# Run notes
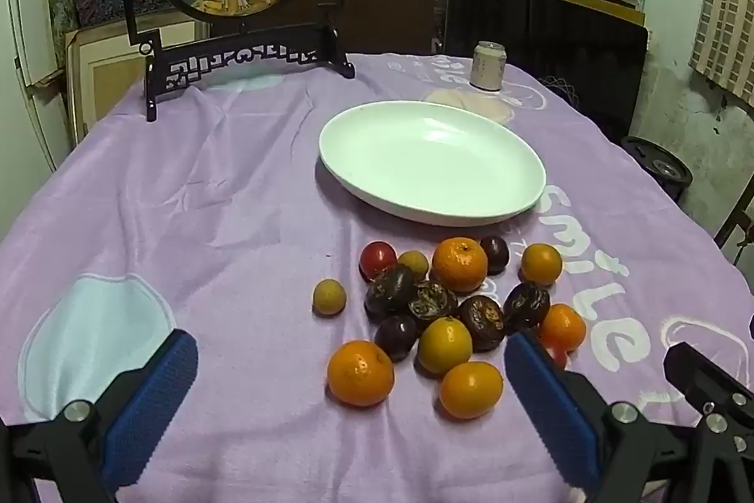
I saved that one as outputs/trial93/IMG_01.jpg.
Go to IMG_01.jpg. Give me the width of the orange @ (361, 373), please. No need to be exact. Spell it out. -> Four centimetres
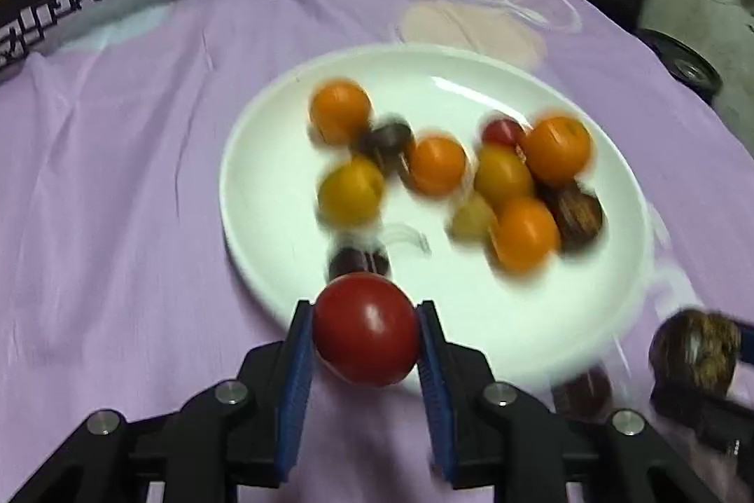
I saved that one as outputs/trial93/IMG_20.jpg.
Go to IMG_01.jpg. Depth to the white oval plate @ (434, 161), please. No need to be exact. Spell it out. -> Forty-four centimetres
